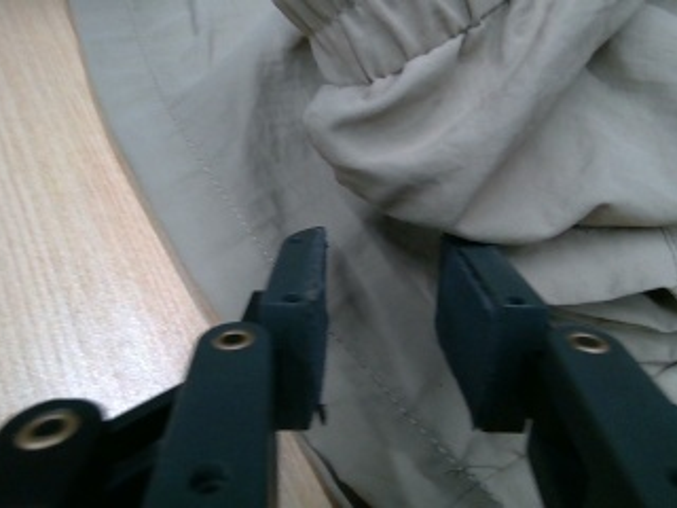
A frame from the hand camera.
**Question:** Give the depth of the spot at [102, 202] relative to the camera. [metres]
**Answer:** 0.134

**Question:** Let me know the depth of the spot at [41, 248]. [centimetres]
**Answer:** 12.6

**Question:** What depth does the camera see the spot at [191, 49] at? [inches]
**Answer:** 6.5

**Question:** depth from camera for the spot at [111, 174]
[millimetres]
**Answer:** 139

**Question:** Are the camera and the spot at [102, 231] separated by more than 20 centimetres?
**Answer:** no

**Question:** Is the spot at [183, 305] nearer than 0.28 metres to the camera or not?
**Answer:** yes

